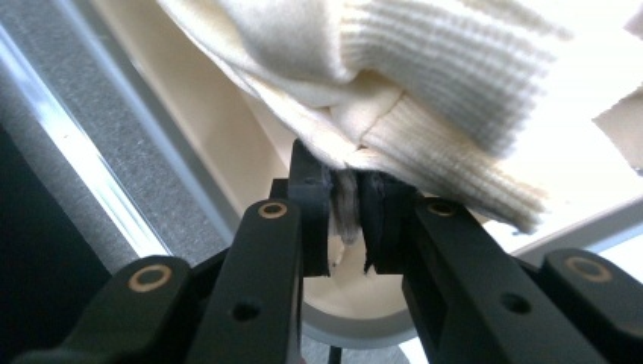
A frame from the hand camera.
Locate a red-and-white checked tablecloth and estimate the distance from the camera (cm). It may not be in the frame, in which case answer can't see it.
can't see it
Next, the distance between point (257,208) and point (505,196). Use a full sentence.
The actual distance between point (257,208) and point (505,196) is close to 6cm.
At which pixel can you see a ribbed hem, and how far away, in cm? It may not be in the frame, in which case answer can't see it.
(425,143), 8cm
